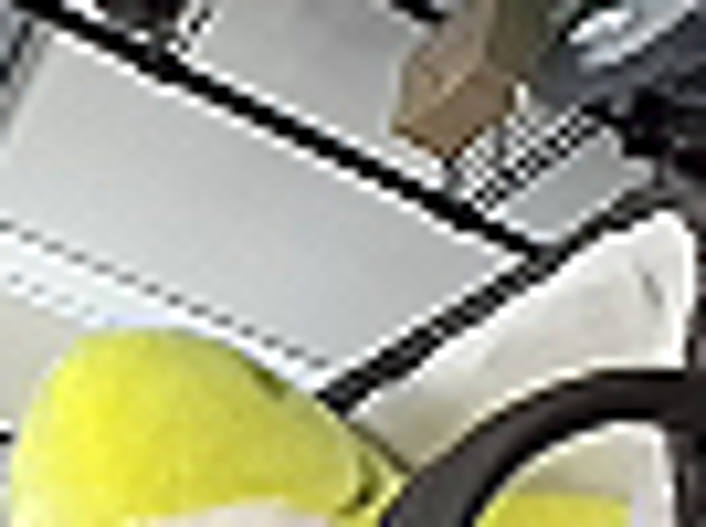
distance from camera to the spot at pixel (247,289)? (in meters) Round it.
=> It's about 1.96 m away.
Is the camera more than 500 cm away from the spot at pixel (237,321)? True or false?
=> false
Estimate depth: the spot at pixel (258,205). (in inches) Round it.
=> Maybe 69 in.
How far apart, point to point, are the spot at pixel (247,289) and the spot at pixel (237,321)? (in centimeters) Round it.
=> Close to 11 cm.
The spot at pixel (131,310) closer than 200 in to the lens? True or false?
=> true
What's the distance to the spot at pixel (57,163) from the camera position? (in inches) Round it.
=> Approximately 66 in.
